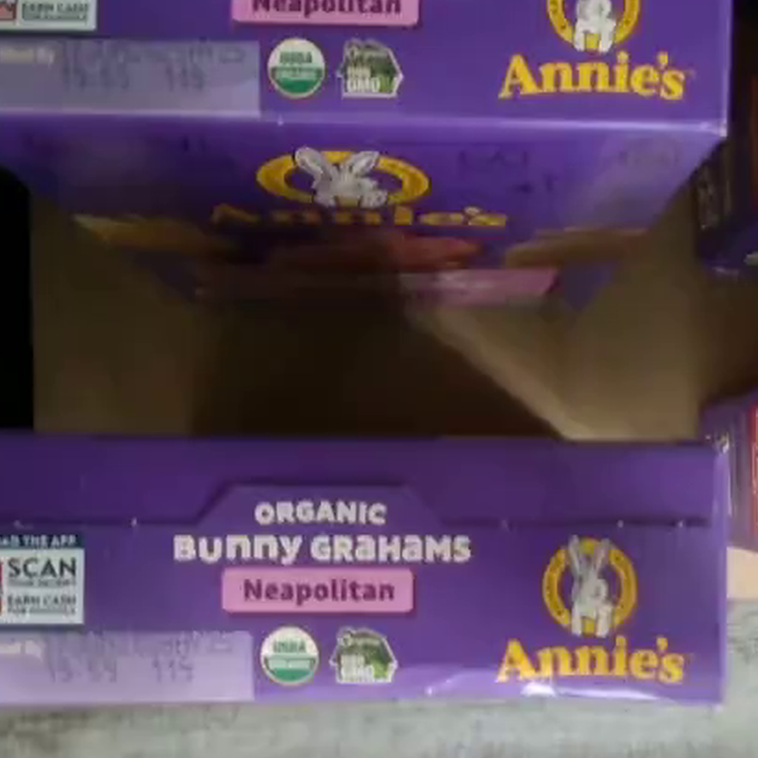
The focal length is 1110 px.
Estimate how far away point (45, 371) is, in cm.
39.9
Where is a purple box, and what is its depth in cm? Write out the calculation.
Location: (98, 568)
Edge pixels: (319, 700), (323, 444)
Size in the image = sqrt((323 - 319)^2 + (700 - 444)^2) = 256 px
True size: about 4.3 cm
Depth = focal length * true size / size in the image = 1110 * 4.3 / 256 = 18.6 cm
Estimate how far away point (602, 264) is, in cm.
30.1
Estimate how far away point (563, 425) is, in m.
0.389
